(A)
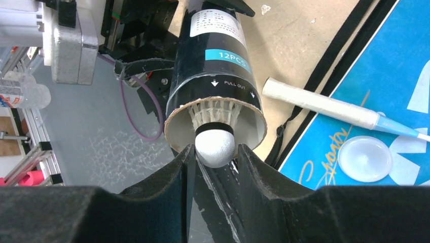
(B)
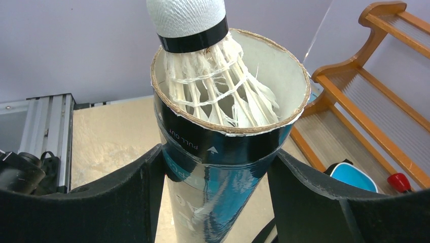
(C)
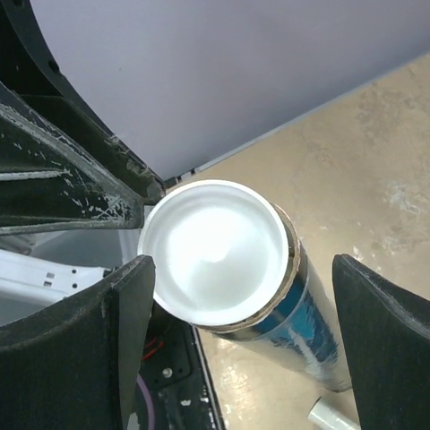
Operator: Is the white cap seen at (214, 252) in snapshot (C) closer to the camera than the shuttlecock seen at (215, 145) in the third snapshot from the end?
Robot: No.
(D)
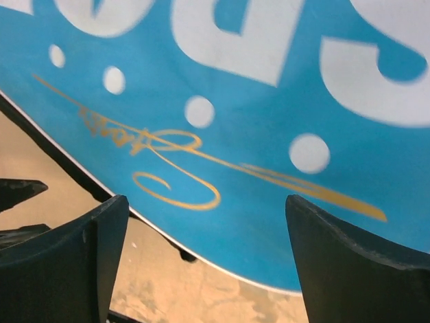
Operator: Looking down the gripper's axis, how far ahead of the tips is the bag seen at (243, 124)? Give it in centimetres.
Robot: Around 5.1 cm.
